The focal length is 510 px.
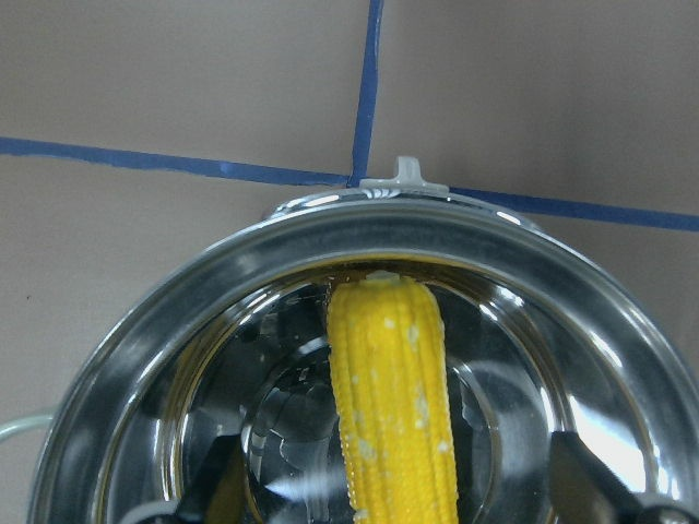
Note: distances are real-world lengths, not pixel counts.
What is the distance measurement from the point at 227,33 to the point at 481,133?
161mm

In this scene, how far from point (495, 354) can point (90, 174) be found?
24.7 cm

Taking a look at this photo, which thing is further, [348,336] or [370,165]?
[370,165]

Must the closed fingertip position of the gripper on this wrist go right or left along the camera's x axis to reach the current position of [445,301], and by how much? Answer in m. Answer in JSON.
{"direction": "right", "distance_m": 0.032}

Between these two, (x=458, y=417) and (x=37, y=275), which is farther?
(x=37, y=275)

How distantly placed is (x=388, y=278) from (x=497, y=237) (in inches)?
1.95

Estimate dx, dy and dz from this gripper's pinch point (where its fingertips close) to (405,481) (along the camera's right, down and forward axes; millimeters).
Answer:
(9, 30, 43)

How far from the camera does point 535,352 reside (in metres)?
0.233

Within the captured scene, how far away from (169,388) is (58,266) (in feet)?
0.460

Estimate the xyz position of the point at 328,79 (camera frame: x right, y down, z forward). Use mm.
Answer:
(-14, -109, 299)

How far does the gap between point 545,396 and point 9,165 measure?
319mm

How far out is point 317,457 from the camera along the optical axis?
0.265 meters

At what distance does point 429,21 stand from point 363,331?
0.669 ft

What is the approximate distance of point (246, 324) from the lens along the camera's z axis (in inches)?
9.35

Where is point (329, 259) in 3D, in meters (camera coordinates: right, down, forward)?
(-0.008, -0.002, 0.169)

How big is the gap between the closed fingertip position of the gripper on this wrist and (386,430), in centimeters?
4.2

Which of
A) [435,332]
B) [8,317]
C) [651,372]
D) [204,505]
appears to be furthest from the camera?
[8,317]

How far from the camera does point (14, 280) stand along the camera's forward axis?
0.292 meters

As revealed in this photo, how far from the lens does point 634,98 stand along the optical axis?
1.003ft

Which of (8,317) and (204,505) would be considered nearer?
(204,505)

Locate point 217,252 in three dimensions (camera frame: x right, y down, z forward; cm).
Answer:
(-4.3, -0.4, 16.1)

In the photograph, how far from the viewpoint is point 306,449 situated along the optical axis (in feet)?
0.869

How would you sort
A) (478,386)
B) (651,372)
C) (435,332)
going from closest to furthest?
1. (651,372)
2. (435,332)
3. (478,386)

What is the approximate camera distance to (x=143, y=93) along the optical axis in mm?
295

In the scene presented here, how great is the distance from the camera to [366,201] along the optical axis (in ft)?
0.536

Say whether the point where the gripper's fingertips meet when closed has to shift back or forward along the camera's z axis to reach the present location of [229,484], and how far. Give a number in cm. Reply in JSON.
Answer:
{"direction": "back", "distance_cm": 2.9}

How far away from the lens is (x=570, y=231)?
0.997 feet
